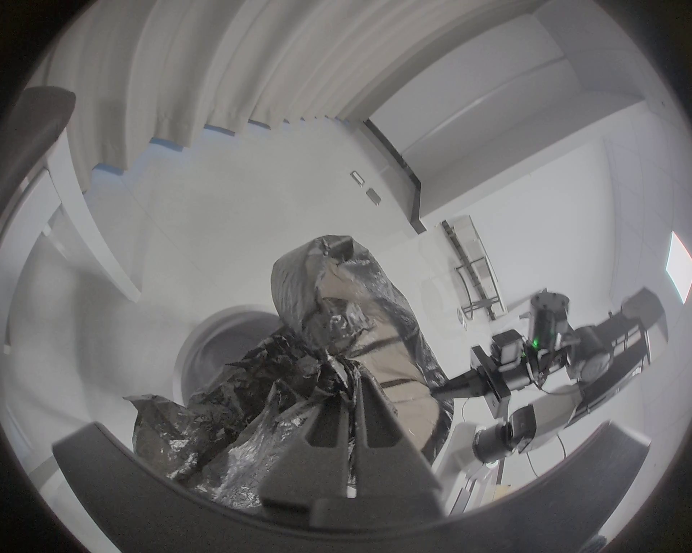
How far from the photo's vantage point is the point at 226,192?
0.529 m

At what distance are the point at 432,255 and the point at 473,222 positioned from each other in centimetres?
120.5

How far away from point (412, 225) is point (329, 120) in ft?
3.903

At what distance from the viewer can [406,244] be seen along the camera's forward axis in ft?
4.336

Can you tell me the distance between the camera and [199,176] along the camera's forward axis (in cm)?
47.2

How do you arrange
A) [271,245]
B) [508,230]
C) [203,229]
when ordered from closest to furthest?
1. [203,229]
2. [271,245]
3. [508,230]

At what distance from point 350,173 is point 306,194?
523 millimetres

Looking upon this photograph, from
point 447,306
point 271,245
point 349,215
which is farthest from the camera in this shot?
point 447,306

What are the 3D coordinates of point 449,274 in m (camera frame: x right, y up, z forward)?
(1.157, 0.036, 1.911)

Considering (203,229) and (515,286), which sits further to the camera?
(515,286)

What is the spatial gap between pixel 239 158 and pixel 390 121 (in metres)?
2.227

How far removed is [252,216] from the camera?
57.2 cm

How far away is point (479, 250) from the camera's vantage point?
2278 millimetres

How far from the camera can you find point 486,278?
2516mm

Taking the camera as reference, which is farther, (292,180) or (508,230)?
(508,230)

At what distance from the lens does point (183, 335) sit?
34.3 cm

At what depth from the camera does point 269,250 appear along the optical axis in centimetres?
58.1

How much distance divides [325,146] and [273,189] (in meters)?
0.671

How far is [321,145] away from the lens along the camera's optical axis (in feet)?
3.423

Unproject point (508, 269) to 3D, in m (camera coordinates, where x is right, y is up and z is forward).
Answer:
(2.586, 0.126, 2.360)

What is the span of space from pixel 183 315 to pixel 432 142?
9.136 ft

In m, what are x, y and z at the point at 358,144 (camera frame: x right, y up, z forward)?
(0.117, 1.233, 1.498)

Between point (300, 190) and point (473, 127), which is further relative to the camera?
point (473, 127)
